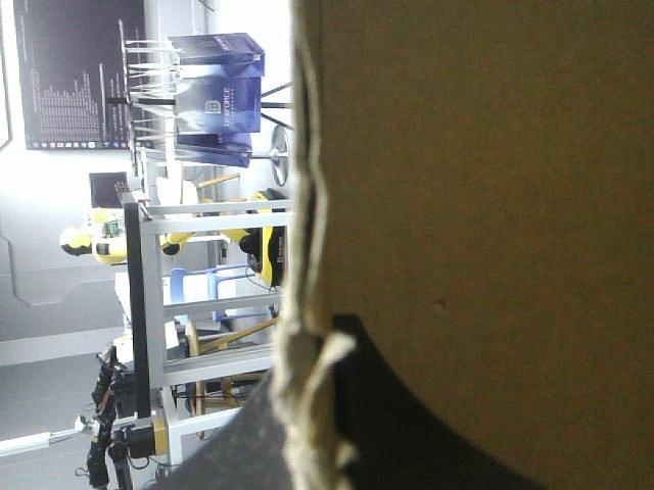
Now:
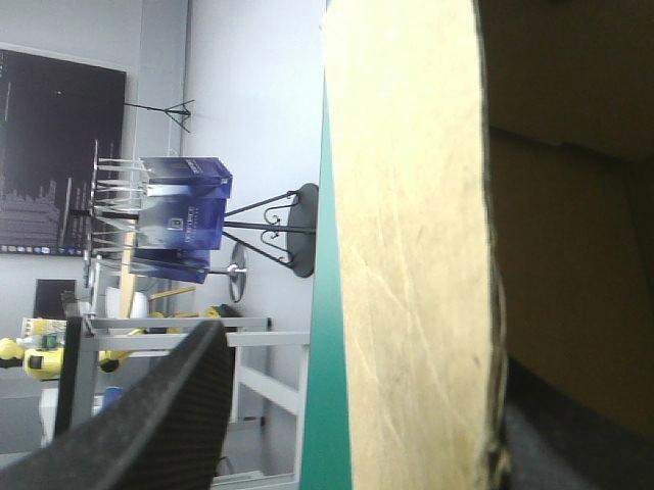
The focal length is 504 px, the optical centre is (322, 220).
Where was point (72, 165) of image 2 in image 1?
[100, 50]
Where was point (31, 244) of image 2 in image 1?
[76, 139]
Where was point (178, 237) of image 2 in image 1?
[217, 121]
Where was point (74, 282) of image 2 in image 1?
[124, 174]
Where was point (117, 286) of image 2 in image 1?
[165, 176]
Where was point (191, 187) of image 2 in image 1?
[224, 66]
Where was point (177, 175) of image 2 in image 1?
[207, 53]
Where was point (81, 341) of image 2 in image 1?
[140, 226]
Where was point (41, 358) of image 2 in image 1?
[107, 245]
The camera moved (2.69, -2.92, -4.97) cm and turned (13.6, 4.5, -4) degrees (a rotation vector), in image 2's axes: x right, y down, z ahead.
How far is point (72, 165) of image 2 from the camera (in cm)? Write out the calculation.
Match in image 1: (100, 50)
Lens distortion: small
Without the rotation = (100, 50) rotated by (-13.6, -4.5, 4) degrees = (73, 156)
Shift in y = 156 - 165 = -9 px, too small to triangulate
Estimated depth ≈ 515.3 cm
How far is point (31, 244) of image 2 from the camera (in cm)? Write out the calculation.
Match in image 1: (76, 139)
Lens distortion: small
Without the rotation = (76, 139) rotated by (-13.6, -4.5, 4) degrees = (31, 240)
Shift in y = 240 - 244 = -4 px, too small to triangulate
Estimated depth ≈ 495.0 cm
